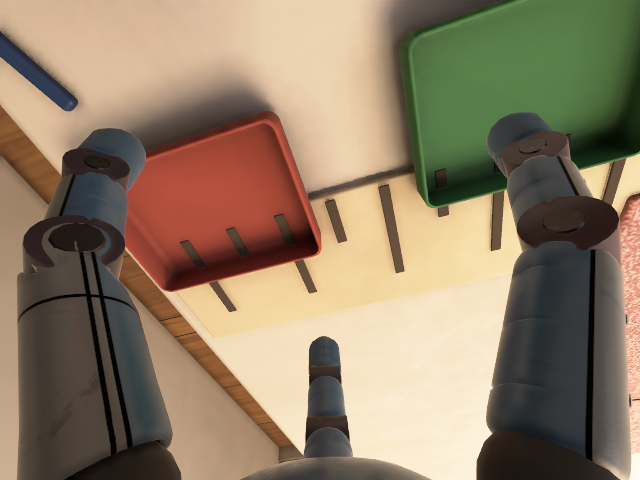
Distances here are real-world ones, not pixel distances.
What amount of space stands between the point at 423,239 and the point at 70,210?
292 millimetres

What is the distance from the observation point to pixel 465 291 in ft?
1.215

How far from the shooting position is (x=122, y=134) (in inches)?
4.08

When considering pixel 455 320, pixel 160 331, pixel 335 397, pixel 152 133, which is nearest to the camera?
pixel 335 397

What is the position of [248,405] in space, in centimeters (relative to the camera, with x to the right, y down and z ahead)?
(-46.5, 107.6, 196.6)

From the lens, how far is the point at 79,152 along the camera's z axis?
88 millimetres

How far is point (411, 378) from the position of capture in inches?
19.02

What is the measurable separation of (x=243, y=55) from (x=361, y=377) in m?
0.452

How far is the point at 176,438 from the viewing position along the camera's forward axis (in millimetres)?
1380

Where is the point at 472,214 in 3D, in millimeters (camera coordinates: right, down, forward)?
(149, -25, 296)

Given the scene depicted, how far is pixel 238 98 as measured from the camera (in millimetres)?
237

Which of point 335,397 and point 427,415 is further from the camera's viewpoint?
point 427,415

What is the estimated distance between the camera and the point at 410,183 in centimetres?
27.5

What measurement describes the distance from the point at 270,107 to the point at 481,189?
0.188 meters

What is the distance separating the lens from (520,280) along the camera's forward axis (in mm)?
63

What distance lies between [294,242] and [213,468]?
1.808 meters

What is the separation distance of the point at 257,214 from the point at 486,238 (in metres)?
0.235

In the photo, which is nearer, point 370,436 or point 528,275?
point 528,275

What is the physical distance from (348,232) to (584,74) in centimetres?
22.0

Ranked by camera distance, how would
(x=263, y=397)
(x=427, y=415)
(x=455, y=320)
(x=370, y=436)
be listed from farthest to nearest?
1. (x=370, y=436)
2. (x=427, y=415)
3. (x=263, y=397)
4. (x=455, y=320)

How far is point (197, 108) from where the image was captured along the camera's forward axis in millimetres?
241

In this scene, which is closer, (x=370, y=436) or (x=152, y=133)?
(x=152, y=133)

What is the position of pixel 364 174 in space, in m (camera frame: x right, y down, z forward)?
(0.041, -0.060, 0.277)
